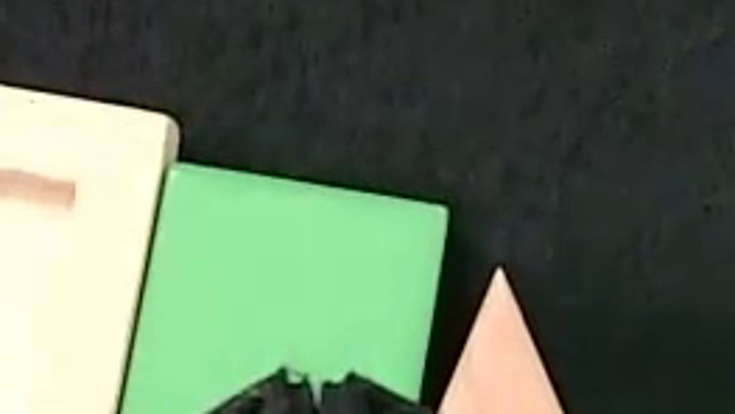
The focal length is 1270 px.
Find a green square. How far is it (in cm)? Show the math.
Pixel: (300, 275)
Endpoints: (143, 303), (424, 349)
Size in pixels = sqrt((424 - 143)^2 + (349 - 303)^2) = 285 px
Real size: about 3.5 cm
Depth = focal length * real size / size in pixels = 1270 * 3.5 / 285 = 15.6 cm
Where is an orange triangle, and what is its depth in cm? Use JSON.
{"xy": [498, 398], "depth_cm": 15.6}
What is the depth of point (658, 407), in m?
0.164
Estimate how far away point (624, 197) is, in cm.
16.8
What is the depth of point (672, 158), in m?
0.169
